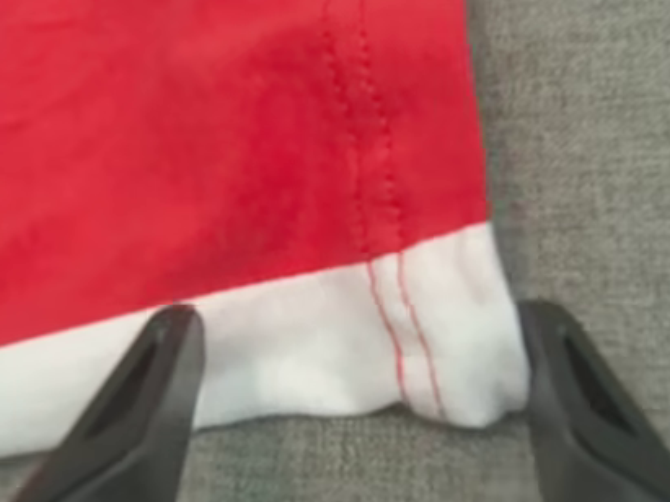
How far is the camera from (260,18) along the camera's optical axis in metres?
0.112

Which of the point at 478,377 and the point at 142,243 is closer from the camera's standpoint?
the point at 478,377

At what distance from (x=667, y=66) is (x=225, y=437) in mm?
79

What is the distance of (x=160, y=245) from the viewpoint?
11.4cm

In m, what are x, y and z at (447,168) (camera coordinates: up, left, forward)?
(0.010, -0.014, 0.098)

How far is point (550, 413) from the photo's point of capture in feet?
0.277

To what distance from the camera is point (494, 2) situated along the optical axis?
0.406 feet

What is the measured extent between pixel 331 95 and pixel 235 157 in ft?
0.051

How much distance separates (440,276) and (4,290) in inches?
2.82

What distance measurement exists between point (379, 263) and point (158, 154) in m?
0.045

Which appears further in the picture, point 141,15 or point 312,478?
point 141,15

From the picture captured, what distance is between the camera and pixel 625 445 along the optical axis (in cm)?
7.7

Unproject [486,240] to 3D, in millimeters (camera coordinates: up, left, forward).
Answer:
(1, -18, 94)

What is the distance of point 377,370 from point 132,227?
1.72 inches

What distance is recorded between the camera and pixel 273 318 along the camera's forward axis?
0.105 m

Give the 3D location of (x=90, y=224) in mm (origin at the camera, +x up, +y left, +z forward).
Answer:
(4, 38, 125)

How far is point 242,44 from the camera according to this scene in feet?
0.361

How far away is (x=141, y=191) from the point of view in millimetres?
123

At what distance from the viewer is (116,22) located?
14.2 cm
